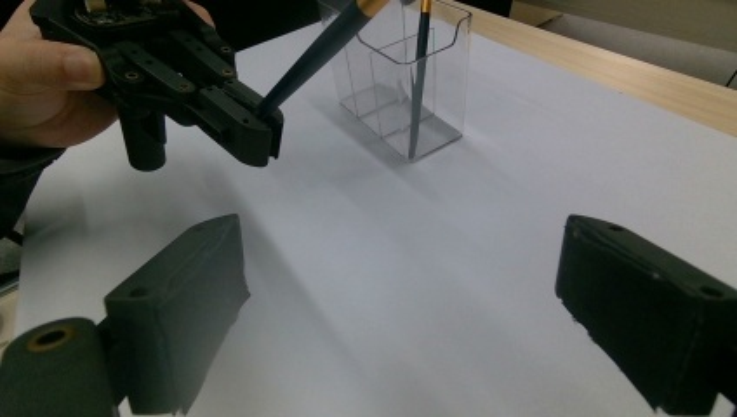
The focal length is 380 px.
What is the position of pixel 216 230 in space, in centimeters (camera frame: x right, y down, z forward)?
(-3.2, 0.5, 7.9)

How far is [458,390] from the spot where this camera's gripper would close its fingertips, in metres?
0.12

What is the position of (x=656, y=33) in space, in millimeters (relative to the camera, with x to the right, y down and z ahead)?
(903, -545, 1173)

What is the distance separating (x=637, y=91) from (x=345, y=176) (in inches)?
11.67

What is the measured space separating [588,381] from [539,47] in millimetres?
390

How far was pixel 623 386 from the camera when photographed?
0.582 ft

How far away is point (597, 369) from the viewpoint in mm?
184

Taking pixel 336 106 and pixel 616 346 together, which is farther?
pixel 336 106

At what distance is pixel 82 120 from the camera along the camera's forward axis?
0.756ft

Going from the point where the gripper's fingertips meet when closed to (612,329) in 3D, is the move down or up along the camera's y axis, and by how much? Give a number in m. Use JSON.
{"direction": "down", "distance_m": 0.019}

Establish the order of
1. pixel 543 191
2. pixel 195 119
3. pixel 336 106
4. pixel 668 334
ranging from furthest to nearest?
pixel 336 106
pixel 543 191
pixel 195 119
pixel 668 334

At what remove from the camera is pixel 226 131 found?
0.572 ft

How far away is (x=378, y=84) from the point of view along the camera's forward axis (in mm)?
283

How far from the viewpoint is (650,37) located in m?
1.17

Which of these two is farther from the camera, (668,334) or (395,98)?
(395,98)

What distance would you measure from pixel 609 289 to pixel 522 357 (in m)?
0.13

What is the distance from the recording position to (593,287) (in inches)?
3.29

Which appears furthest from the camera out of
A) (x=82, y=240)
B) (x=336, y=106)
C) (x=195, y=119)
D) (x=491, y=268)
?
(x=336, y=106)

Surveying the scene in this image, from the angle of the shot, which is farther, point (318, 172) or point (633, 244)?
point (318, 172)

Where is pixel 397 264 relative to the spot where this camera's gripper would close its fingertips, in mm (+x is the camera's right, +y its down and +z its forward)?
(10, 30, 130)

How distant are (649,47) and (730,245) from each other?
1.28 meters

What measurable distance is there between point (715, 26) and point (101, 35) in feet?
4.84

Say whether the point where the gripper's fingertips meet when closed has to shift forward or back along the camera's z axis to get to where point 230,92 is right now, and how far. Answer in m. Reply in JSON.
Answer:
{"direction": "forward", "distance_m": 0.069}

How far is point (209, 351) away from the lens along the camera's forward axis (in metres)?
0.07

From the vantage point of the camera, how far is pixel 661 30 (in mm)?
1158

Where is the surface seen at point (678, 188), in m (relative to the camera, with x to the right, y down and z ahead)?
(0.209, -0.013, 0.252)

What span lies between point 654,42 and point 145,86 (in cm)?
147.5
